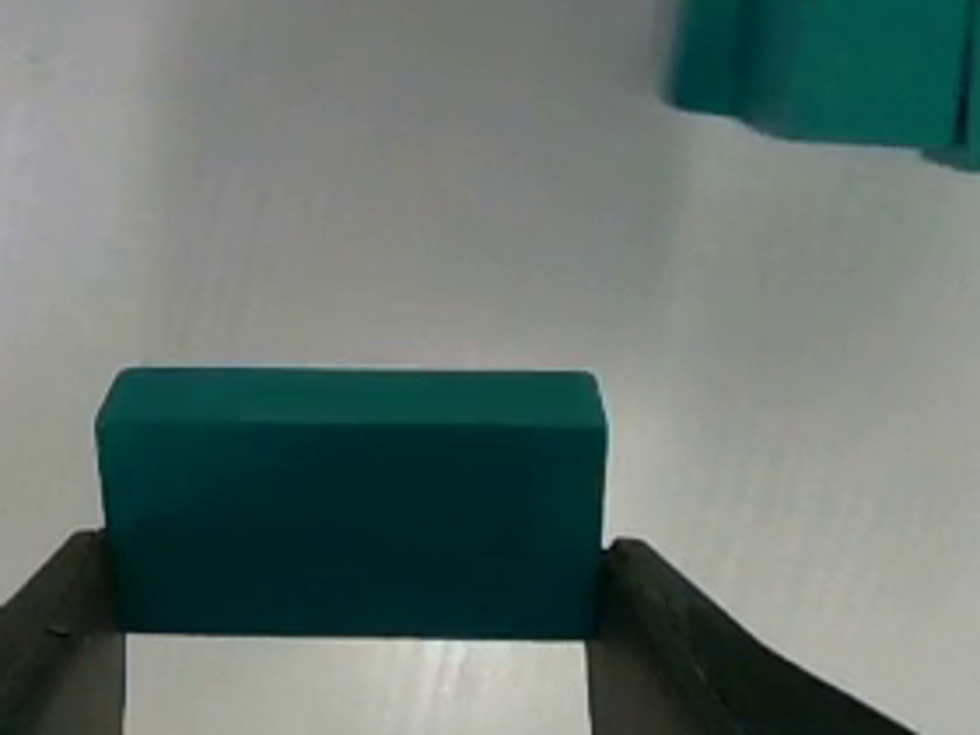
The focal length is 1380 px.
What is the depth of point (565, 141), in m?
0.274
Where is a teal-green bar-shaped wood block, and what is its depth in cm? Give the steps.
Location: (281, 502)
Opposite edges: (102, 500), (599, 506)
Apparent size = √((599 - 102)² + (506 - 500)²) = 497 px
Actual size ≈ 5.0 cm
Depth = focal length × actual size / apparent size = 1380 × 5.0 / 497 = 13.9 cm
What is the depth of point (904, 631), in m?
0.293
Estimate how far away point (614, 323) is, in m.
0.282
